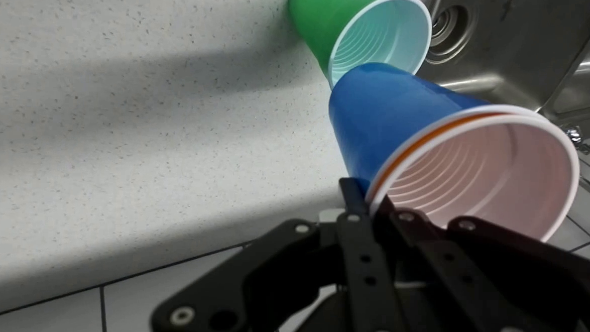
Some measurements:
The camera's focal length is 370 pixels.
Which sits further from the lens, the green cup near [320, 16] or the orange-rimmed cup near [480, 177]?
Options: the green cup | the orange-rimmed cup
the green cup
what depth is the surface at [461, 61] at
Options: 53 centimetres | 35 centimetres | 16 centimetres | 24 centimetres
53 centimetres
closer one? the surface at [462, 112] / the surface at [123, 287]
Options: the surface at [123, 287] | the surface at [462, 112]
the surface at [462, 112]
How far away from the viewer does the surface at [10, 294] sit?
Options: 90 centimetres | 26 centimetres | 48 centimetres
48 centimetres
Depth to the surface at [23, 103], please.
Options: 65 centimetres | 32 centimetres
32 centimetres
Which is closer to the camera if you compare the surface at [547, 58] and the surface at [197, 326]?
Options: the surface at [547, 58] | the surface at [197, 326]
the surface at [197, 326]
